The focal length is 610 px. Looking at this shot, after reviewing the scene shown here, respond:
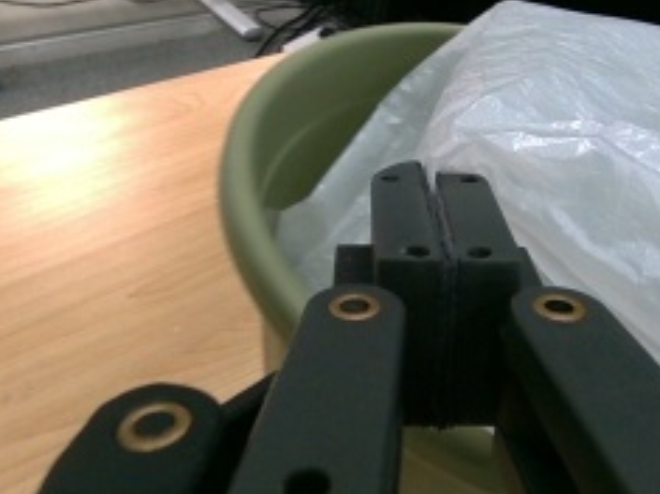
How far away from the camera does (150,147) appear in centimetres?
49.4

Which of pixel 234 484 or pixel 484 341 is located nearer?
pixel 234 484

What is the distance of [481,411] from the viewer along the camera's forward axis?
8.9 cm

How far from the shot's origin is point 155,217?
0.439 m

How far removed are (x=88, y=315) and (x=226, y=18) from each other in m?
1.783

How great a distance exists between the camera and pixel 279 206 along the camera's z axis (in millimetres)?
232

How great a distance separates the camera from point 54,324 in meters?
0.368

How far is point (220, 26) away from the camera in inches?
77.23

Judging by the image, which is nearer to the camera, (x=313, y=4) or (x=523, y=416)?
(x=523, y=416)

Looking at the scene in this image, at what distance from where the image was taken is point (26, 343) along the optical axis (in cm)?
35.6

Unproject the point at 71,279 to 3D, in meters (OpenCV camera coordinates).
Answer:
(-0.158, 0.020, 0.392)

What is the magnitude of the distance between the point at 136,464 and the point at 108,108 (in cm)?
51.2

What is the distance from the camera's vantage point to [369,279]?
9.5cm

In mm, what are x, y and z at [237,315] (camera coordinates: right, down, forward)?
(-57, 43, 388)

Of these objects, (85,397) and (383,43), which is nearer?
(383,43)

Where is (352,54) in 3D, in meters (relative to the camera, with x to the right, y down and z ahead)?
(0.009, -0.077, 0.244)

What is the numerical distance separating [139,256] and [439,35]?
0.812 ft

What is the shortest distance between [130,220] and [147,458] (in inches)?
15.66

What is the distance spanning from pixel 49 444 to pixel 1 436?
23mm

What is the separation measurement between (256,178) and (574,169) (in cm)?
9.4

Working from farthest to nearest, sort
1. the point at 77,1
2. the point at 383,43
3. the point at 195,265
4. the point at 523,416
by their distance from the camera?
the point at 77,1 > the point at 195,265 > the point at 383,43 > the point at 523,416

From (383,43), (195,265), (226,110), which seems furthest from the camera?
(226,110)

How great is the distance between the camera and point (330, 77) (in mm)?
240
